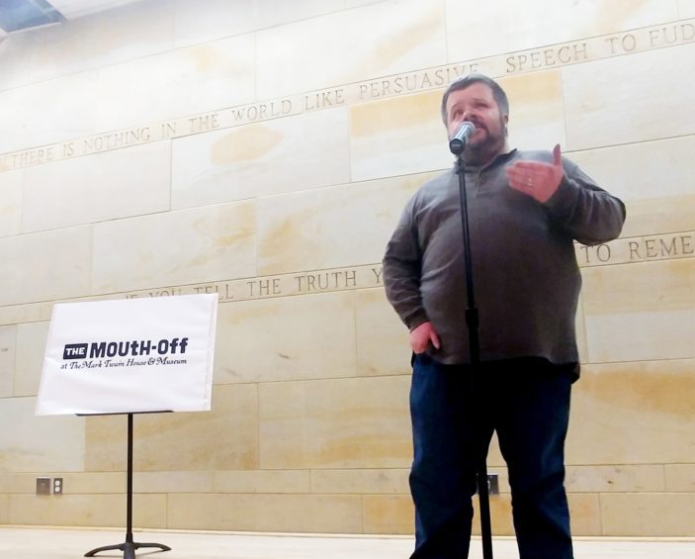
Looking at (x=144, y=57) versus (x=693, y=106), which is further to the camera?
(x=144, y=57)

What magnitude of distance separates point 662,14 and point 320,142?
191 cm

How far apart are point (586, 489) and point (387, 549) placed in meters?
0.99

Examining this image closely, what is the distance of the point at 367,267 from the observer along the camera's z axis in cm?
359

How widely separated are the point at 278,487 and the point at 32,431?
5.59 feet

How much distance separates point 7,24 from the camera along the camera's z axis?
15.3ft

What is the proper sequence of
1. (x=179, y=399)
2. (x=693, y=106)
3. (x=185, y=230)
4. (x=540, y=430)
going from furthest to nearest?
(x=185, y=230) → (x=693, y=106) → (x=179, y=399) → (x=540, y=430)

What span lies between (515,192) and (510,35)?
7.66 ft

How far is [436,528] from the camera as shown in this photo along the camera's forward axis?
1.57 m

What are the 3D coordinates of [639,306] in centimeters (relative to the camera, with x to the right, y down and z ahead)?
(141, 13, 315)

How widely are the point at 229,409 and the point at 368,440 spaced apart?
2.75 ft

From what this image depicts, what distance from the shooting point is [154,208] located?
4.10 m

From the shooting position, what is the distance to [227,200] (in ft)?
13.0

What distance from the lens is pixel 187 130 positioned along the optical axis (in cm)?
416

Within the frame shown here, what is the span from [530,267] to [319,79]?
2.70 metres

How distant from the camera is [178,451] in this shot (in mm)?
3712

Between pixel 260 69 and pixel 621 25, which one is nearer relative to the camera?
pixel 621 25

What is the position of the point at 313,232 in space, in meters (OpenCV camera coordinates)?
(-0.19, -0.27, 3.74)

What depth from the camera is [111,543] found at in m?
3.33

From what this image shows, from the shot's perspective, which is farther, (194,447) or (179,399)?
(194,447)

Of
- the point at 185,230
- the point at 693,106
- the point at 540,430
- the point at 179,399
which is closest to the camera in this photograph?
the point at 540,430

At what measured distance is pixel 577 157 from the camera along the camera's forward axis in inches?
133

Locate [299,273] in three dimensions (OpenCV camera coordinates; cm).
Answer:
(-27, -3, 371)
